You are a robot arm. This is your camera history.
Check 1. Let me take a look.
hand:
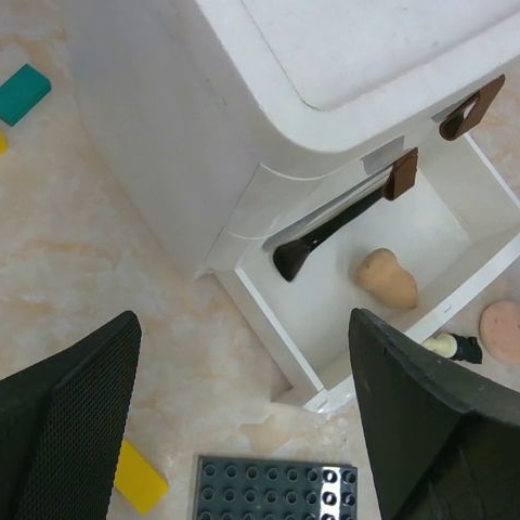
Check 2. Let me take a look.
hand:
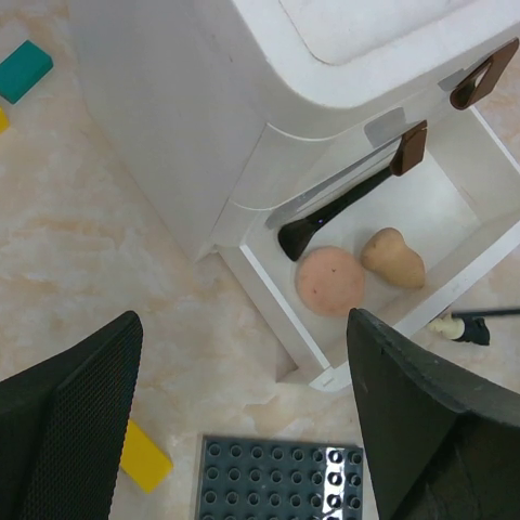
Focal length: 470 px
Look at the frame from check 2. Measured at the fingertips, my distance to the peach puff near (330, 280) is twenty-four centimetres.
